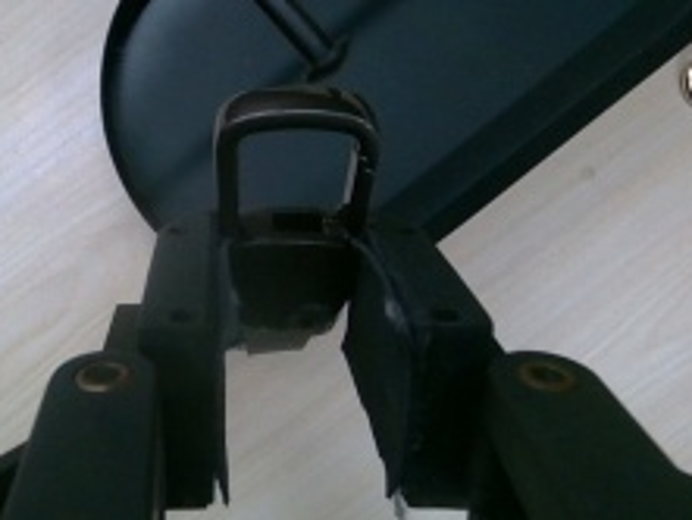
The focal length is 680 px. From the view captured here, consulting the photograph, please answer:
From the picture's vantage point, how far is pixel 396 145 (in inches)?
11.43

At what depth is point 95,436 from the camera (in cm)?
6.0

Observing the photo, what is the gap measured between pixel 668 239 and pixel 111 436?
0.310 m

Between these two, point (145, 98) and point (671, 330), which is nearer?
point (145, 98)

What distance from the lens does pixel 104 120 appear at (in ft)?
0.841

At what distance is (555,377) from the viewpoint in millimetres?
78

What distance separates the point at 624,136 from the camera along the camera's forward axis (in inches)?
12.34

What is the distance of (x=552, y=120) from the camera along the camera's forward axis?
30.1 cm

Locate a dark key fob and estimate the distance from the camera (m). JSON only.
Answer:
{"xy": [289, 270], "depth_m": 0.108}

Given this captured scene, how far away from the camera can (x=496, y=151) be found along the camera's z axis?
0.299 meters

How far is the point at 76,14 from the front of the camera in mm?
254

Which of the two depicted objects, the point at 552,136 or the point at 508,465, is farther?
the point at 552,136

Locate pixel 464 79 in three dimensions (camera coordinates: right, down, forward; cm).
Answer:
(4.8, -7.5, 29.3)

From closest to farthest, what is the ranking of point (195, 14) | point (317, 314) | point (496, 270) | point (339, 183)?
point (317, 314) < point (195, 14) < point (339, 183) < point (496, 270)

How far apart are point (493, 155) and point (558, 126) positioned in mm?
29

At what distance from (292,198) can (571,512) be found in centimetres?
23.2

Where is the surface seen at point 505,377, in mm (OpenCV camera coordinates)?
(16, 12, 77)

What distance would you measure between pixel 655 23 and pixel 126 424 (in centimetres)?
30.8
